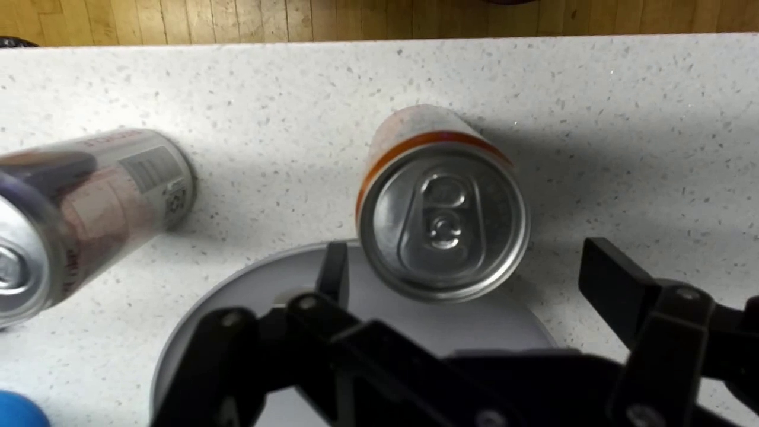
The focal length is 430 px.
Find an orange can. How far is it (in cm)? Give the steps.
Position in the image: (441, 206)
Edges: (360, 186), (529, 227)
Size in pixels = sqrt((529 - 360)**2 + (227 - 186)**2) = 174 px
Real size ~ 5.5 cm
Depth = focal length * real size / size in pixels = 430 * 5.5 / 174 = 13.6 cm
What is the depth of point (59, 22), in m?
1.043
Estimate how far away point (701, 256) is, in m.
0.253
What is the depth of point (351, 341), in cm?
9.3
